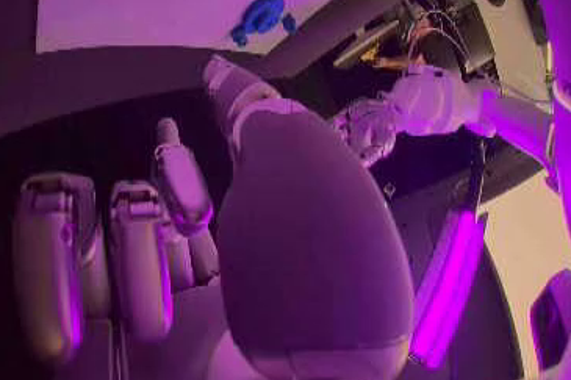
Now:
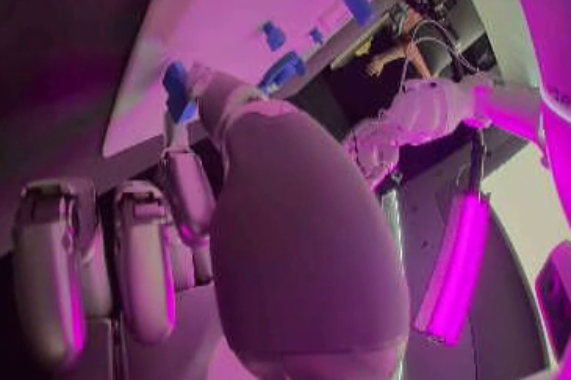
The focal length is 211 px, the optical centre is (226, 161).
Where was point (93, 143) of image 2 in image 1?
[26, 27]
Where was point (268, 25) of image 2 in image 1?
out of view
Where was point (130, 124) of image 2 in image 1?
[66, 11]
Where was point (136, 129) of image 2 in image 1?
[75, 22]
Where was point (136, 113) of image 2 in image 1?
out of view
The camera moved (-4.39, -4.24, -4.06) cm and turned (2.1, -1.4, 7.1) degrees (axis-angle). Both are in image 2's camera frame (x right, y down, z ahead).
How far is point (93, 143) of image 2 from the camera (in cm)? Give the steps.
Same point in image 1: (26, 27)
Lens distortion: too large to triangulate
Depth: about 14.2 cm
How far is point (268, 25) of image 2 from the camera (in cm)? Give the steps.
Same point in image 1: out of view, so can't triangulate
Depth: about 12.8 cm
